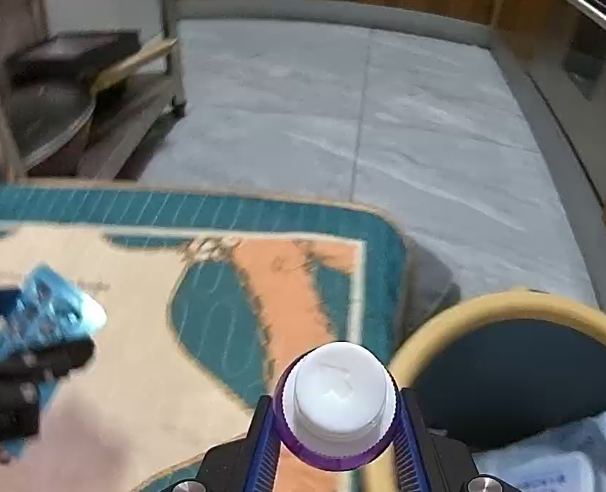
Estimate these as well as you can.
Measured from the camera, the rug at (165, 399) is 0.278 m away.
The range from the camera to the spot at (208, 180) is 0.823 m.
A string stretched from the rug at (165, 399) to the pack at (50, 304) would measure 0.107 m.
The camera sees the white cap at (339, 406) at a depth of 0.099 m.
The depth of the spot at (157, 71) is 0.925 m.
The spot at (539, 192) is at a depth of 0.837 m.
